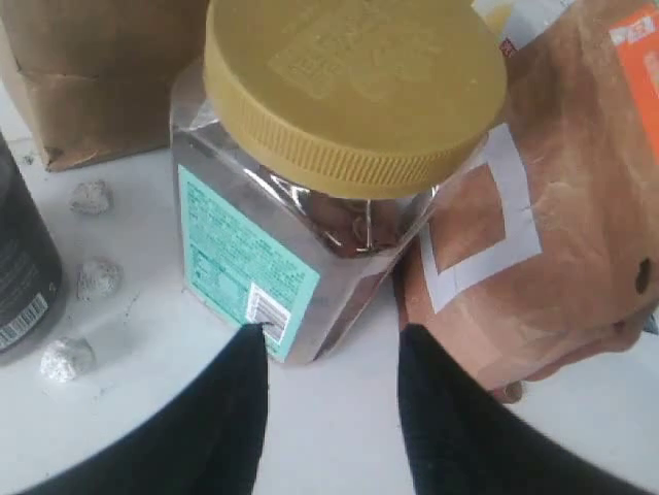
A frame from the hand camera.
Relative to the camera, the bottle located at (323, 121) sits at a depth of 137 millimeters.
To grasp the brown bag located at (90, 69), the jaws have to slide left.
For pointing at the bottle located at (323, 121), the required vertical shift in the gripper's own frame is up.
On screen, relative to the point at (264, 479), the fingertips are higher.
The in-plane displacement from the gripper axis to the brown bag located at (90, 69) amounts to 105 millimeters to the left and 57 millimeters up.
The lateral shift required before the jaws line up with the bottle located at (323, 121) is 3 millimeters to the left.
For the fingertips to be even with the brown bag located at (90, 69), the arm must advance 132 millimeters.
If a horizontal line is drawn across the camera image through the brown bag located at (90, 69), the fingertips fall below it.
